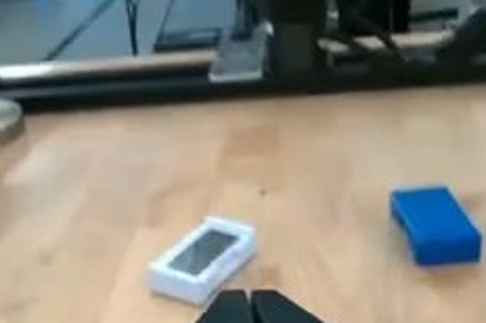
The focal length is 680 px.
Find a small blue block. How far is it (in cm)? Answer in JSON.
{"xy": [440, 231], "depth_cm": 36.4}
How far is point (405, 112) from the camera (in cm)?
55.6
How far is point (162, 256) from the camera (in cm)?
37.7
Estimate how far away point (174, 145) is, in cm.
55.4
